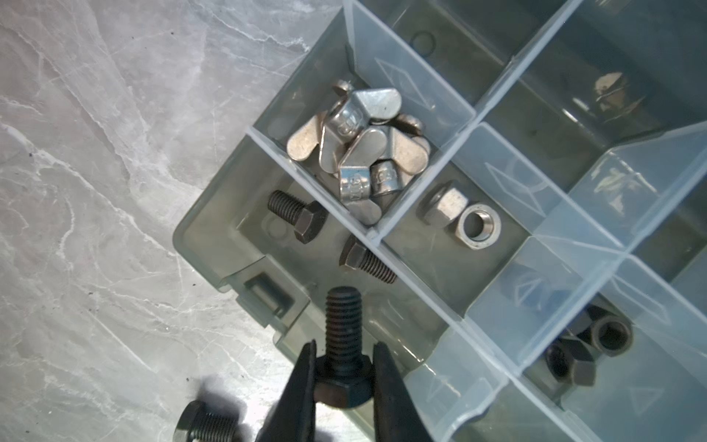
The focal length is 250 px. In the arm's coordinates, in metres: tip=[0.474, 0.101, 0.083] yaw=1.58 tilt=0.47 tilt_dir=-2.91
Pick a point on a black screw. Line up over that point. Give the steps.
Black screw: at (343, 329)
Where the gripper would land: (342, 356)
Error right in the picture ≈ 0.001 m
Error up in the picture ≈ 0.013 m
Picture right, in the arm's axes = (cos(yaw), sin(yaw)) = (cos(1.58), sin(1.58)) = (-0.009, 1.000)
Picture up, in the arm's axes = (-sin(yaw), cos(yaw)) = (-1.000, -0.009)
Move = error right × picture right + error up × picture up = 0.001 × (-0.009, 1.000) + 0.013 × (-1.000, -0.009) = (-0.013, 0.001) m
Target = tip + move = (0.474, 0.101) + (-0.013, 0.001) = (0.461, 0.102) m
Distance to move = √((-0.013)² + 0.001²) = 0.013 m
Lined up to begin with (within 0.02 m)? 0.013 < 0.02, so yes
